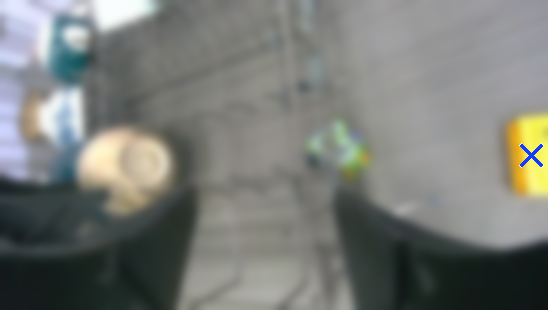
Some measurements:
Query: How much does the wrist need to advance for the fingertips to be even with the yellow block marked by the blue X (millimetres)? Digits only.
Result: 62
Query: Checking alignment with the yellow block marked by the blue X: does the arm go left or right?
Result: right
